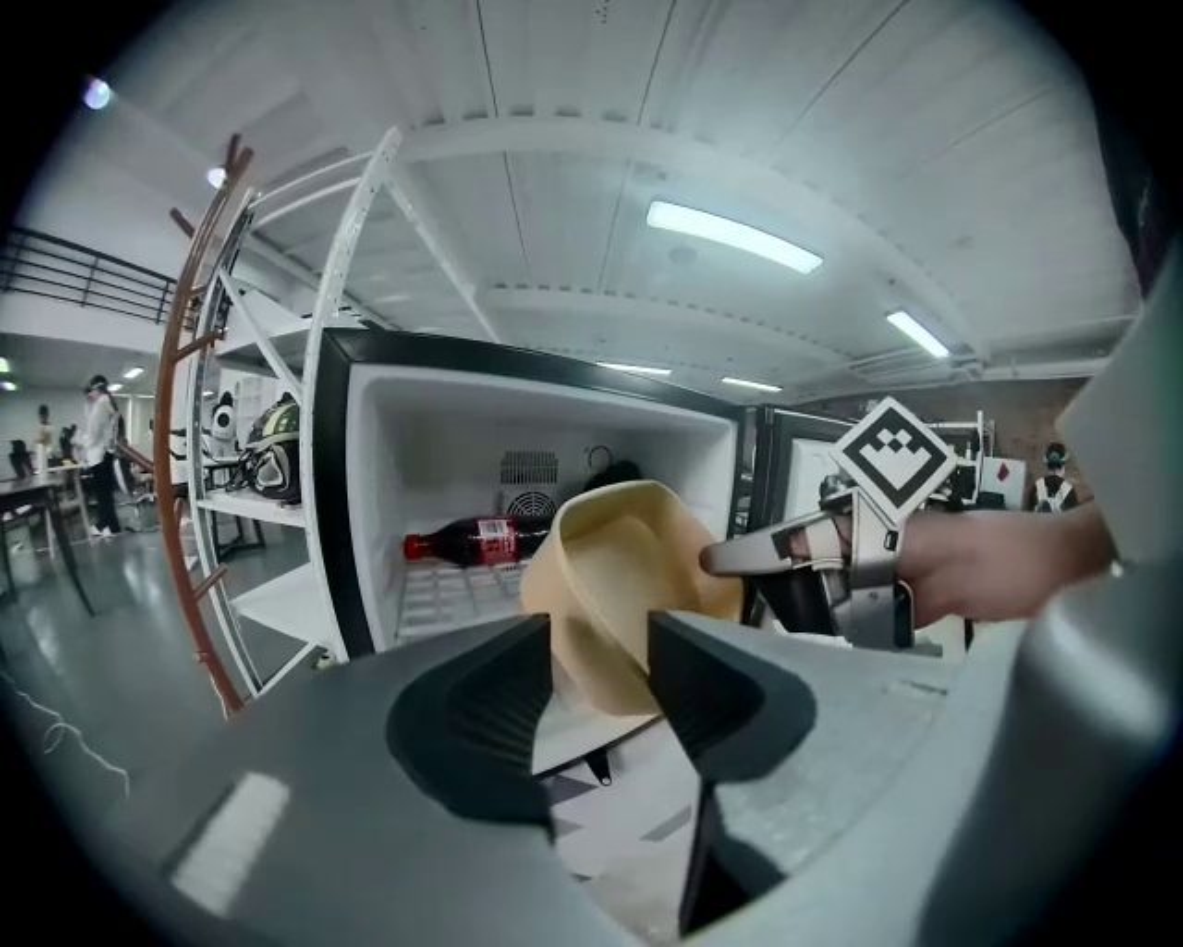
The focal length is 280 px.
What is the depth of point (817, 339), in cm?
291.3
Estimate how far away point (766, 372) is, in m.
4.187
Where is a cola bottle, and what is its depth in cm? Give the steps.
Location: (472, 542)
Edge pixels: (477, 516), (477, 566)
Size in pixels = 566 - 516 = 50 px
Actual size ≈ 5.9 cm
Depth = focal length · actual size / size in pixels = 280 · 5.9 / 50 = 33.0 cm
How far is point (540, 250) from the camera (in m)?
2.028
